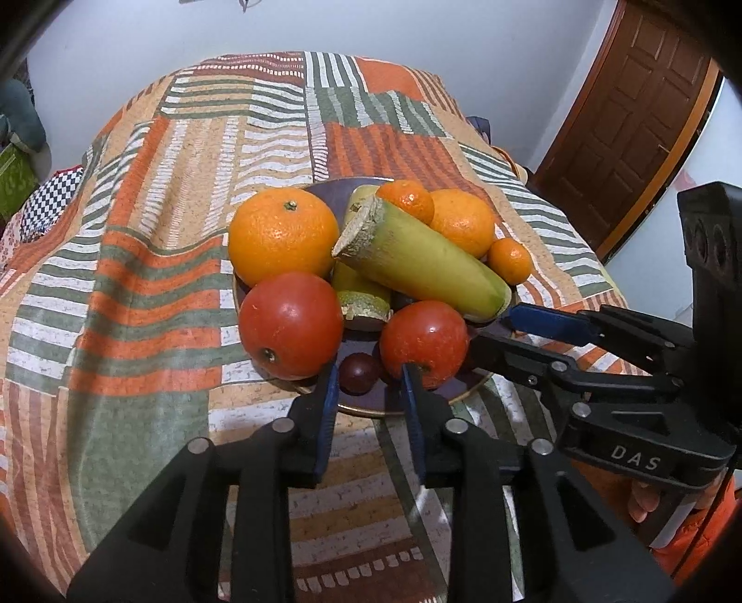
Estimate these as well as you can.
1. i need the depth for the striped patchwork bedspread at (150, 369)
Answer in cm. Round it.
about 12 cm
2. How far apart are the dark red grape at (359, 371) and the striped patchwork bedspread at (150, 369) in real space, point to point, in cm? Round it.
about 12 cm
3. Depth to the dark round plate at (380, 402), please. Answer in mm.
about 135 mm
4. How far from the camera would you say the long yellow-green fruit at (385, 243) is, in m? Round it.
about 0.12 m
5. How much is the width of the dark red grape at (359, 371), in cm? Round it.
about 2 cm
